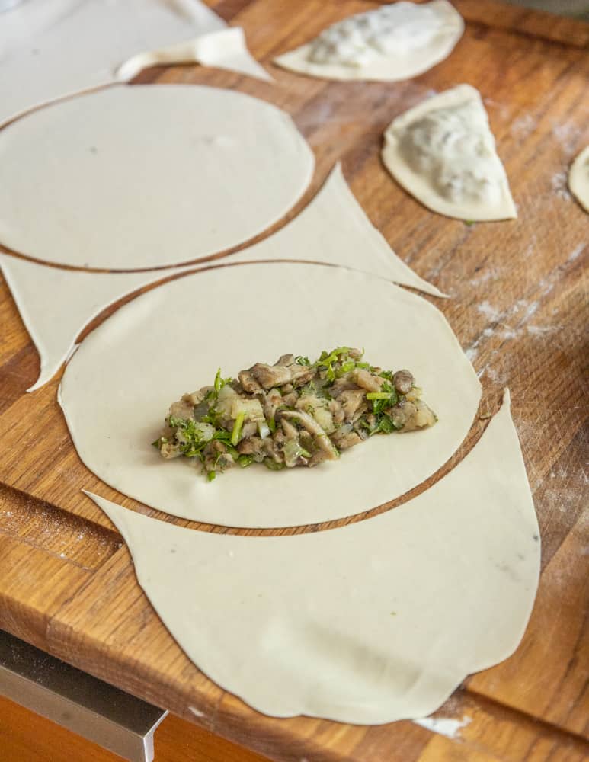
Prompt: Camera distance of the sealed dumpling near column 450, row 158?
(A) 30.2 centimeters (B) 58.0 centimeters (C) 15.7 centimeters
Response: (B) 58.0 centimeters

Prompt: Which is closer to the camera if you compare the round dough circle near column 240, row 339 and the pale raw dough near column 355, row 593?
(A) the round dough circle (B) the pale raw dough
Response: (B) the pale raw dough

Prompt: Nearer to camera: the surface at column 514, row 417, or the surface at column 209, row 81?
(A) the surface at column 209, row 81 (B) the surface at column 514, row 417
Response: (B) the surface at column 514, row 417

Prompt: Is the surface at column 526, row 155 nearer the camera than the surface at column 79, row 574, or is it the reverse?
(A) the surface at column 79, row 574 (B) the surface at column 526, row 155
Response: (A) the surface at column 79, row 574

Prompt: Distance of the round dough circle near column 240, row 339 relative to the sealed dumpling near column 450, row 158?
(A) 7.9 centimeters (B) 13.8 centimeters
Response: (B) 13.8 centimeters

